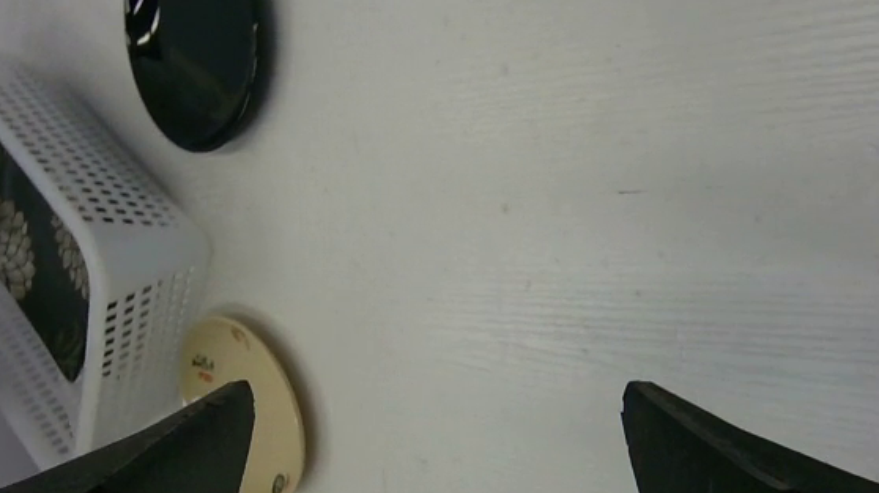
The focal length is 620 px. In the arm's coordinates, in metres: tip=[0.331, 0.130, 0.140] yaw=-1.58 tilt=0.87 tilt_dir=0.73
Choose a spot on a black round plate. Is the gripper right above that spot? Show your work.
Black round plate: pixel (199, 16)
Spot straight below the gripper: (659, 288)
Error right in the image ~ -0.308 m
Error up in the image ~ 0.144 m
Image right, in the arm's axes = (cos(yaw), sin(yaw)) = (cos(-1.58), sin(-1.58)) = (-0.009, -1.000)
Image up, in the arm's axes = (-sin(yaw), cos(yaw)) = (1.000, -0.009)
Move = error right * image right + error up * image up = -0.308 * (-0.009, -1.000) + 0.144 * (1.000, -0.009) = (0.147, 0.307) m
New position = tip + move = (0.331, 0.130) + (0.147, 0.307) = (0.478, 0.437) m
Distance to move = sqrt(0.147**2 + 0.307**2) = 0.340 m
Lined up (within 0.02 m)? 0.340 >= 0.02, so no
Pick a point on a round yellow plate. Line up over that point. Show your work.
Round yellow plate: pixel (222, 353)
Spot straight below the gripper: (659, 288)
Error right in the image ~ -0.329 m
Error up in the image ~ -0.094 m
Image right, in the arm's axes = (cos(yaw), sin(yaw)) = (cos(-1.58), sin(-1.58)) = (-0.009, -1.000)
Image up, in the arm's axes = (-sin(yaw), cos(yaw)) = (1.000, -0.009)
Move = error right * image right + error up * image up = -0.329 * (-0.009, -1.000) + (-0.094) * (1.000, -0.009) = (-0.091, 0.330) m
New position = tip + move = (0.331, 0.130) + (-0.091, 0.330) = (0.240, 0.460) m
Distance to move = sqrt((-0.091)**2 + 0.330**2) = 0.342 m
Lined up before moving (within 0.02 m)? 0.342 >= 0.02, so no
